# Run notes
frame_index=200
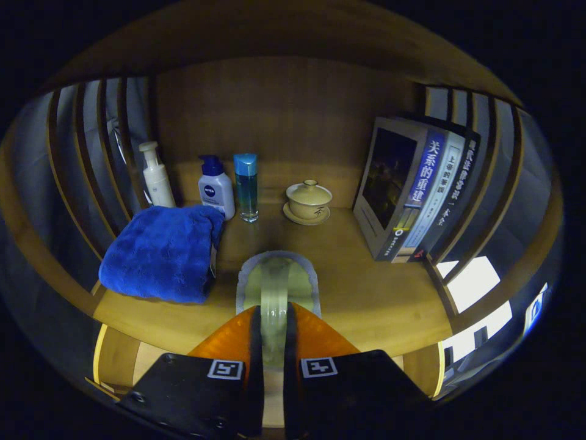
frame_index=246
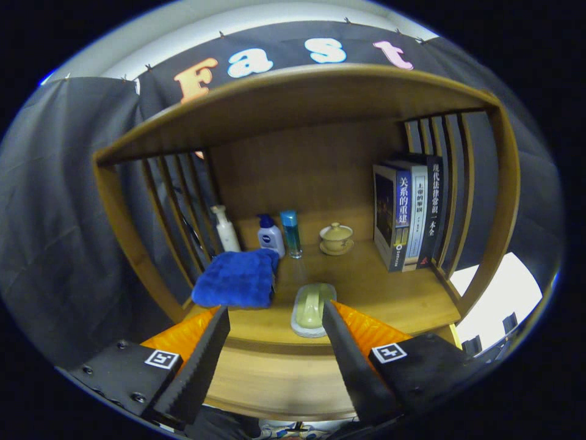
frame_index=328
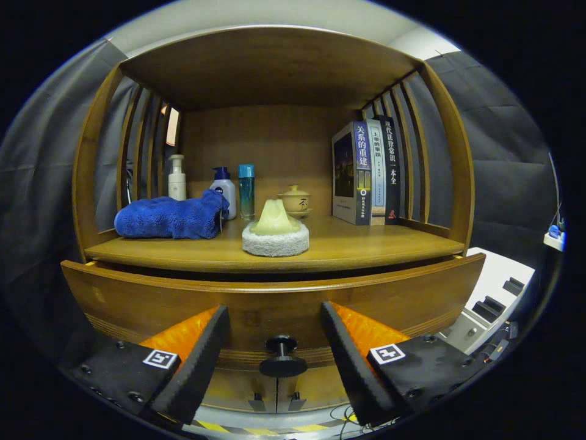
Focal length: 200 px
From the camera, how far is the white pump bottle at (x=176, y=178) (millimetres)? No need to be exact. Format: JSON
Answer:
{"result_mm": 421}
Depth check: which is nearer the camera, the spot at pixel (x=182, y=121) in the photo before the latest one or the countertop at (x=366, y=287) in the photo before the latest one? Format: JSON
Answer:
{"result": "spot at pixel (x=182, y=121) in the photo before the latest one"}
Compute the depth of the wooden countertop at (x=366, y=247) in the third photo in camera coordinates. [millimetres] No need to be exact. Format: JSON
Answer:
{"result_mm": 222}
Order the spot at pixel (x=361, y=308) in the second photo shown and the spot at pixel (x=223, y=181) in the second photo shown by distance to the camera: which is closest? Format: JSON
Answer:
{"result": "spot at pixel (x=361, y=308) in the second photo shown"}
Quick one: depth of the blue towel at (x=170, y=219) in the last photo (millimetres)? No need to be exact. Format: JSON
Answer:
{"result_mm": 237}
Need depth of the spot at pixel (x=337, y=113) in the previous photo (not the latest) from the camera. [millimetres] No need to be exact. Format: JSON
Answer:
{"result_mm": 328}
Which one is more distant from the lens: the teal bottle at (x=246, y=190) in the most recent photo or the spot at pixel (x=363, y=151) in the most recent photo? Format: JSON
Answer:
{"result": "teal bottle at (x=246, y=190) in the most recent photo"}
